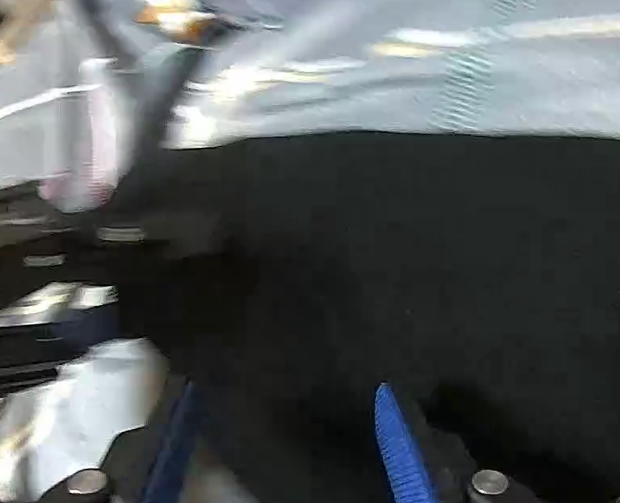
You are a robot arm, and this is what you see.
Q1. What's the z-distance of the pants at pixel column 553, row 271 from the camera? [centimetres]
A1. 12.6

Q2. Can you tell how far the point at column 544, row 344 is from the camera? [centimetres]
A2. 11.7

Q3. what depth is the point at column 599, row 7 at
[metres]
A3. 0.190

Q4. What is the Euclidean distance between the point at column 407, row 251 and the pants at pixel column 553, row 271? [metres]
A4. 0.053

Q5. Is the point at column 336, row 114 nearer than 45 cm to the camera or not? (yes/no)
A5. yes

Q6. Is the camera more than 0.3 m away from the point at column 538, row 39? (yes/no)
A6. no

